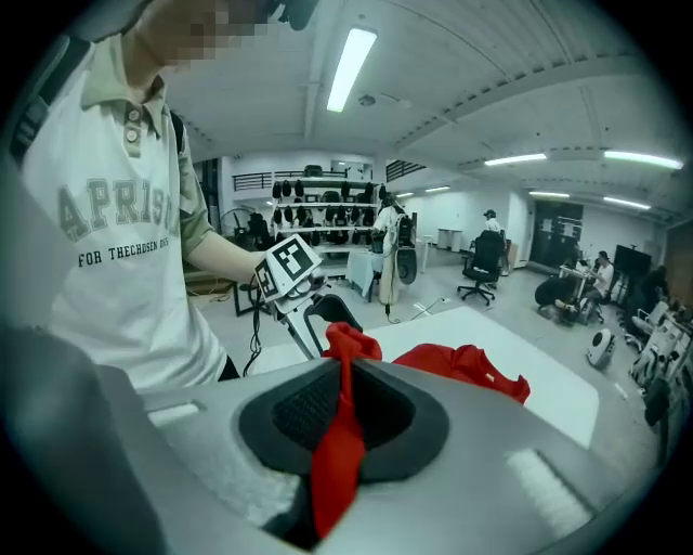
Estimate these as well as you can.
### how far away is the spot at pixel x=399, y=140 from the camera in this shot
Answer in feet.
Around 8.9 ft

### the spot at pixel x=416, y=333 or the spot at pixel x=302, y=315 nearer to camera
The spot at pixel x=302, y=315

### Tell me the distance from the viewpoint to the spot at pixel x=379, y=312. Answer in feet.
Around 7.0 ft

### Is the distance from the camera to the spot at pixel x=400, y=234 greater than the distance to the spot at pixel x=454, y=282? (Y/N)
N

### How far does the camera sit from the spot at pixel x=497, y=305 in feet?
Around 6.9 ft

